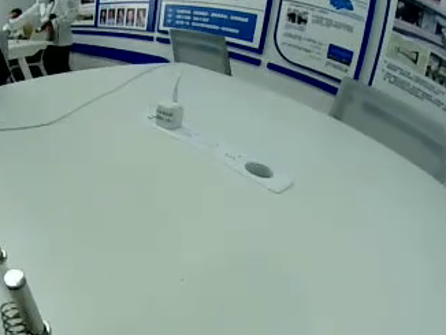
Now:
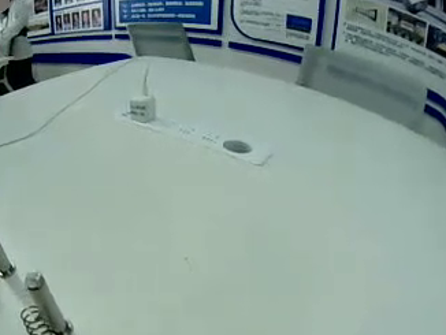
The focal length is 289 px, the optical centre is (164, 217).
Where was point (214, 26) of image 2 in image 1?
[255, 44]
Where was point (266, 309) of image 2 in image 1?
out of view
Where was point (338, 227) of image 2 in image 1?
[348, 272]
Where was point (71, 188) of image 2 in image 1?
[80, 184]
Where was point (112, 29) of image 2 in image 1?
[155, 31]
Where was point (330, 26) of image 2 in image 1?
[370, 62]
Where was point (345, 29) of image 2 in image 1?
[385, 67]
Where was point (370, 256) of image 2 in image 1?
[374, 307]
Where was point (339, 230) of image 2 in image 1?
[349, 275]
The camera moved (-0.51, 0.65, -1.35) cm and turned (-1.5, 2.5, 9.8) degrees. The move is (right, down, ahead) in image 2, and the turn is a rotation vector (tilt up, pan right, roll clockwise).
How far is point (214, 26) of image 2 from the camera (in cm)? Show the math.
Match in image 1: (255, 44)
Lens distortion: too large to triangulate
Depth by eye ≈ 186.4 cm
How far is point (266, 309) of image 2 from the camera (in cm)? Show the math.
Match in image 1: out of view, so can't triangulate
Depth by eye ≈ 19.1 cm
